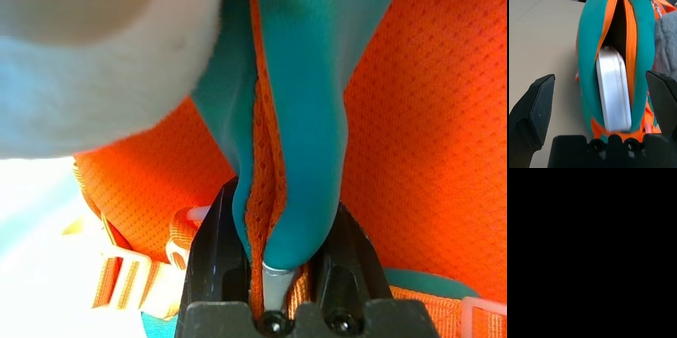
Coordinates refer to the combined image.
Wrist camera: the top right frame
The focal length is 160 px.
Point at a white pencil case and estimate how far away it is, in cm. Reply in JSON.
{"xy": [613, 87], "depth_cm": 16.3}
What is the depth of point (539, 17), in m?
0.586
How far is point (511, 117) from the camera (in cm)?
7.6
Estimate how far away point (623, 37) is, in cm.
16.6
